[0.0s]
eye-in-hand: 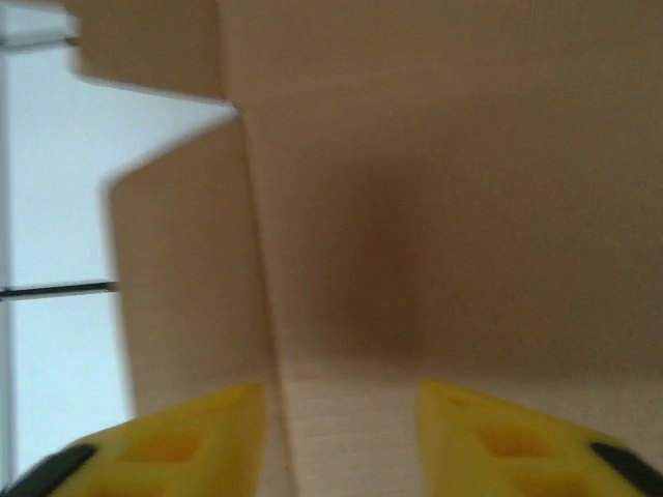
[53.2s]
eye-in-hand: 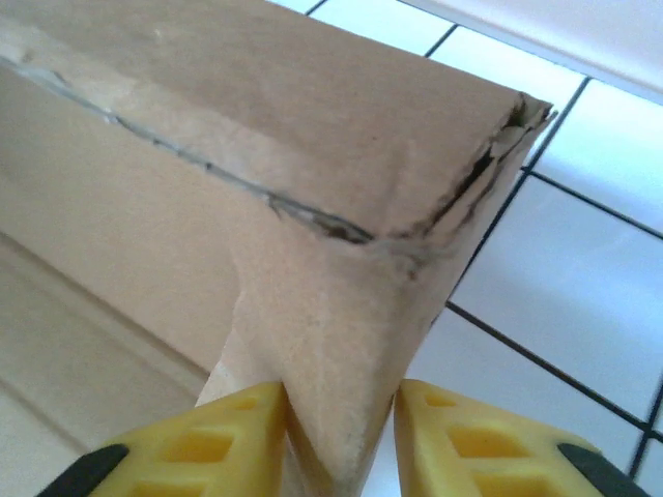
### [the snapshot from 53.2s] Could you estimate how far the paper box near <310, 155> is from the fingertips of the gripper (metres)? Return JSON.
{"value_m": 0.057}

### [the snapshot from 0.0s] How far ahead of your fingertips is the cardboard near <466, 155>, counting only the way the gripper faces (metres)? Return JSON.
{"value_m": 0.074}

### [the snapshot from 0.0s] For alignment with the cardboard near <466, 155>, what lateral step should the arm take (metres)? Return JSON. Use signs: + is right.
{"right_m": 0.045}

